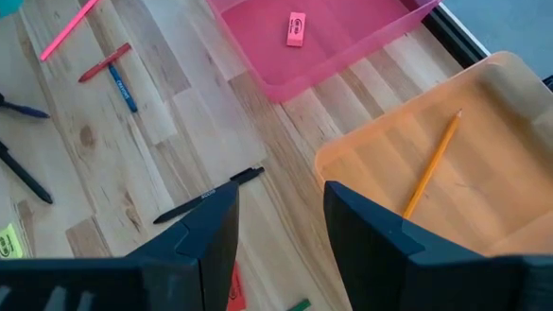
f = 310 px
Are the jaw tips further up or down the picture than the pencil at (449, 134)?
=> The jaw tips are further down in the picture.
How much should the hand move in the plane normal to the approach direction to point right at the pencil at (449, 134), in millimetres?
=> To line the gripper up with the pencil at (449, 134) in its own frame, it should move 223 mm to the right and 66 mm down.
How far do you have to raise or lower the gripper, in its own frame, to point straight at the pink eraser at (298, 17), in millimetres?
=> The up/down move of the end effector in its own frame that lines it up with the pink eraser at (298, 17) is 68 mm up.
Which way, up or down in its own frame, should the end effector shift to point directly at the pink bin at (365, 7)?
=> For pointing at the pink bin at (365, 7), the required vertical shift in the gripper's frame is up.
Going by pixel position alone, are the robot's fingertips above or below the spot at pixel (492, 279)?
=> In the picture, the robot's fingertips are above the spot at pixel (492, 279).
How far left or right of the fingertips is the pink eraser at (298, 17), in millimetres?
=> For the pink eraser at (298, 17): 47 mm to the right.
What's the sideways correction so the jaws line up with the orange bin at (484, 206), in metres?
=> My estimate is 0.252 m to the right.
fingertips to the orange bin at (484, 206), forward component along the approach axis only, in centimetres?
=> Close to 20.6 cm.
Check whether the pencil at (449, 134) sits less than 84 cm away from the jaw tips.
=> yes
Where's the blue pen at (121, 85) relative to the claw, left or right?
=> I'm going with left.
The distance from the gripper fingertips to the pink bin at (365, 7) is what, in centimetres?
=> About 41.3 cm straight-line.
